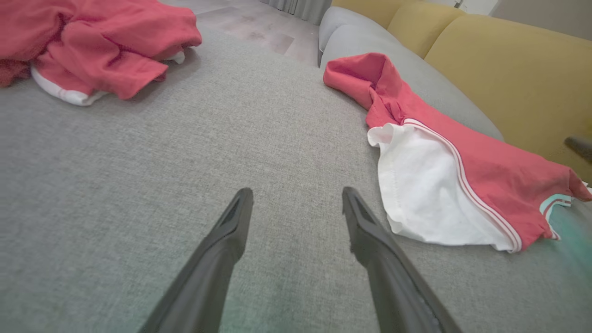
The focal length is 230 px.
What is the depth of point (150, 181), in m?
0.131
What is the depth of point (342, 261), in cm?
13.7
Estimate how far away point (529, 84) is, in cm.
71.6
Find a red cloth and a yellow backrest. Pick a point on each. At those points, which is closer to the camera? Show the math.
Red cloth: pixel (512, 181), depth ≈ 23.4 cm
Yellow backrest: pixel (516, 65), depth ≈ 78.4 cm
Depths: 23.4 < 78.4
Answer: red cloth
